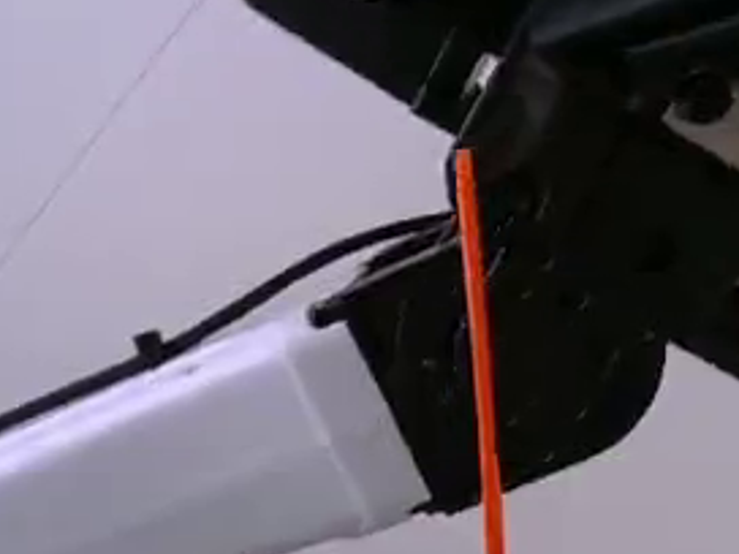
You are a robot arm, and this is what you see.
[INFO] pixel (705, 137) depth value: 14 centimeters
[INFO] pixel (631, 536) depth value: 82 centimeters
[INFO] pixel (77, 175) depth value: 84 centimeters
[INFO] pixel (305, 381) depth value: 24 centimeters
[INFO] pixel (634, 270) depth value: 16 centimeters
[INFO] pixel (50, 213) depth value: 84 centimeters
